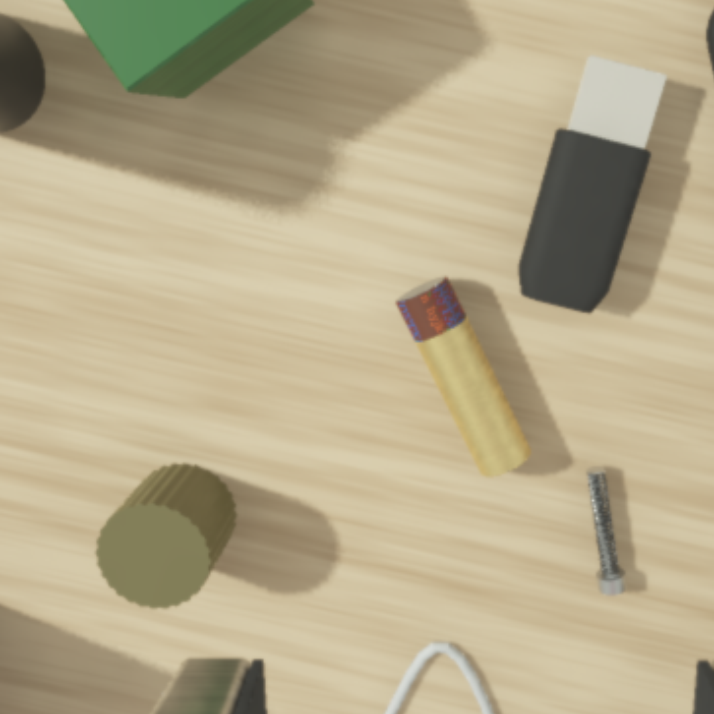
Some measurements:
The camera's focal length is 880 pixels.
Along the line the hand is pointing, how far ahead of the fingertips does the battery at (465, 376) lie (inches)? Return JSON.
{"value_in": 4.0}

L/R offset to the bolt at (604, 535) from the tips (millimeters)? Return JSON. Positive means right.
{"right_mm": 39}

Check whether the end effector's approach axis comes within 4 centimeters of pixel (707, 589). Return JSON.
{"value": false}

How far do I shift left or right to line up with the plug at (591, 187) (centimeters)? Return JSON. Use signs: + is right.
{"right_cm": 3.0}

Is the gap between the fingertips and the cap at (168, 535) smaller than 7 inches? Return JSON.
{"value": true}

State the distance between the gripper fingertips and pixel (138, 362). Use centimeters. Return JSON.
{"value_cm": 14.5}

